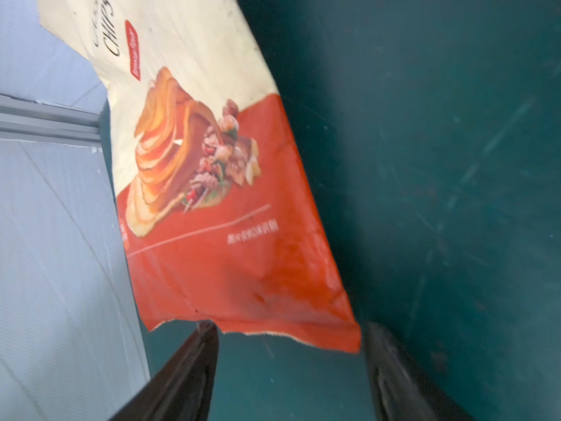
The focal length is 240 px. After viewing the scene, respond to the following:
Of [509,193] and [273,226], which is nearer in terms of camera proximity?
[509,193]

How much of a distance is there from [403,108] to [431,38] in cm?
2.1

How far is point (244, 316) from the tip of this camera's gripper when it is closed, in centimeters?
2.8

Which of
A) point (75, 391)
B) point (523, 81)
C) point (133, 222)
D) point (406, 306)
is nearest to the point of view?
point (523, 81)

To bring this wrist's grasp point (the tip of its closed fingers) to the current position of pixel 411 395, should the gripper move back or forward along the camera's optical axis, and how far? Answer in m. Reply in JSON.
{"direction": "back", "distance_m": 0.036}

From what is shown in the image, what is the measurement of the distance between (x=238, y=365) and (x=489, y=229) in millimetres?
149

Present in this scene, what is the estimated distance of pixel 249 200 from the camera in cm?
9.9

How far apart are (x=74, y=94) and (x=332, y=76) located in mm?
318

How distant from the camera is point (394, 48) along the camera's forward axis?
0.260ft

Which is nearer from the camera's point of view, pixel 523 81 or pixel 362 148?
pixel 523 81

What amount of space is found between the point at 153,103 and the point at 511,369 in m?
0.194

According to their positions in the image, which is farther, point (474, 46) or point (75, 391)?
point (75, 391)

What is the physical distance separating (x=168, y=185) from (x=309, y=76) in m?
0.097

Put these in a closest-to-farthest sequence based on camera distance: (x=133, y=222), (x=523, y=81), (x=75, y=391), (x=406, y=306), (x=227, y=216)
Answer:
(x=523, y=81) → (x=406, y=306) → (x=227, y=216) → (x=133, y=222) → (x=75, y=391)

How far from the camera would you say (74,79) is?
25.5 cm

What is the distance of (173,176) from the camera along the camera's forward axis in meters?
0.138

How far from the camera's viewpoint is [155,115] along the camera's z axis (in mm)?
145

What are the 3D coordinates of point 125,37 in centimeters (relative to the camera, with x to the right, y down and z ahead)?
(-9.2, -9.6, 14.2)

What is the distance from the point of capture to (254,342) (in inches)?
5.52

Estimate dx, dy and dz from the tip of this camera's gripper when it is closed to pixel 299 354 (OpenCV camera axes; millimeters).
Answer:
(5, 19, 22)

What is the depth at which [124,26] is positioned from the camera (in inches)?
5.43

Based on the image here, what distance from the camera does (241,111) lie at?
96 mm

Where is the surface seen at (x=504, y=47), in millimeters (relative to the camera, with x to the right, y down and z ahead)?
(63, -43, 61)

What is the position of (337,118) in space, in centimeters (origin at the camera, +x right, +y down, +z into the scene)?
(2.4, -3.5, 9.5)

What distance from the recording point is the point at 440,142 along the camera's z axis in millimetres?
73

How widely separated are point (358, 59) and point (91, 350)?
1.150ft

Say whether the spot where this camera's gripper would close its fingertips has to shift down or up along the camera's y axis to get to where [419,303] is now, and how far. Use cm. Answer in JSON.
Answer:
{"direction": "up", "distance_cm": 1.7}
